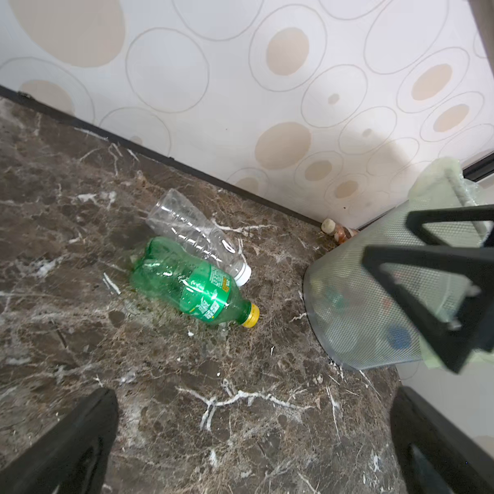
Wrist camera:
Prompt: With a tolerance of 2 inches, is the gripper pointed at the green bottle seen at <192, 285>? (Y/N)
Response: N

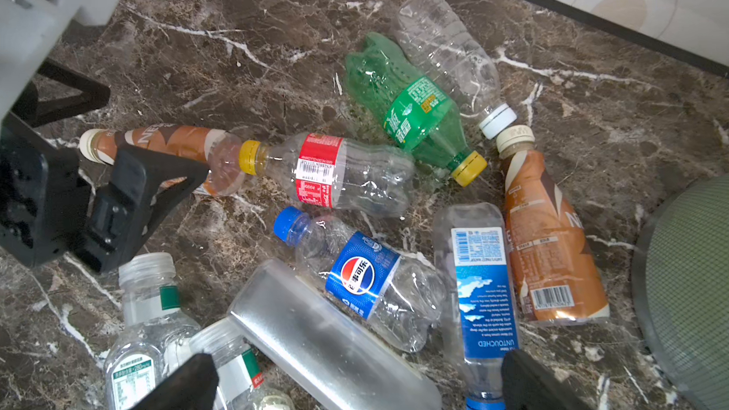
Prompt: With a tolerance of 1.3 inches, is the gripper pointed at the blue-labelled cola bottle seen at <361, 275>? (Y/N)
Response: N

